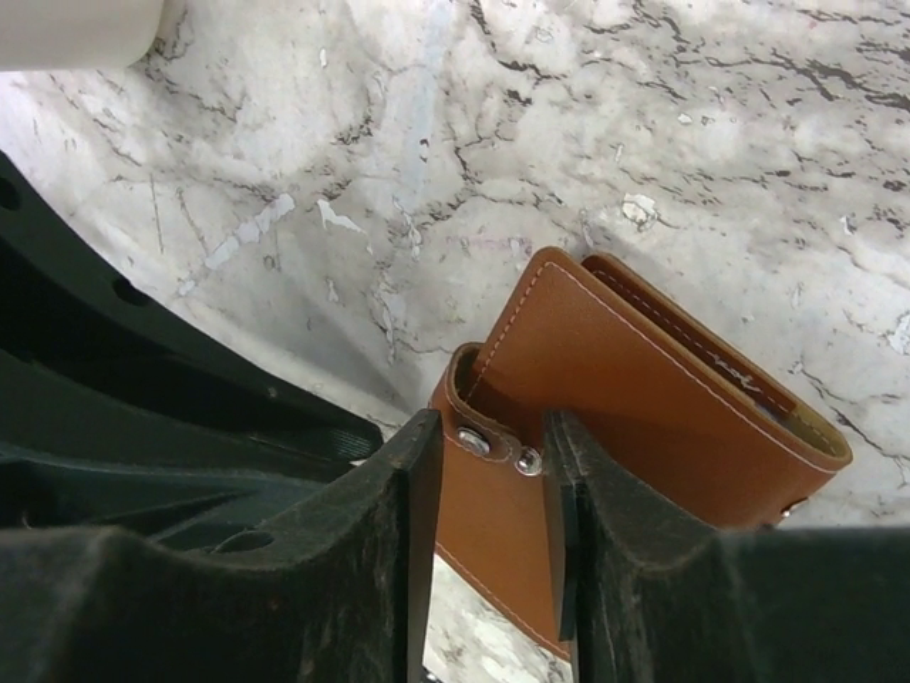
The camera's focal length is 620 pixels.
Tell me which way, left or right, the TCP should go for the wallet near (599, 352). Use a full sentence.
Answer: Aligning the TCP with the wallet near (599, 352) requires a shift to the right.
